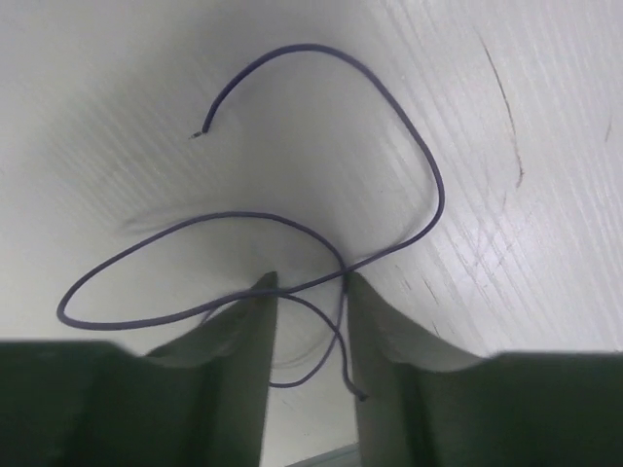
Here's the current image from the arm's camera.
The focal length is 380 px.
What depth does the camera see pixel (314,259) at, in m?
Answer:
0.151 m
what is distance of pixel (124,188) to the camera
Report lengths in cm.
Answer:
13.6 cm
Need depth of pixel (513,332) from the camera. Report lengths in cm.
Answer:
17.0 cm
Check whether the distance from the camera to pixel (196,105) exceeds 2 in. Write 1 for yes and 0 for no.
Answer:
1
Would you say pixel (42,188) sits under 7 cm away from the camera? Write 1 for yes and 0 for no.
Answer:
0
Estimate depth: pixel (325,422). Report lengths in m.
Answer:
0.210 m
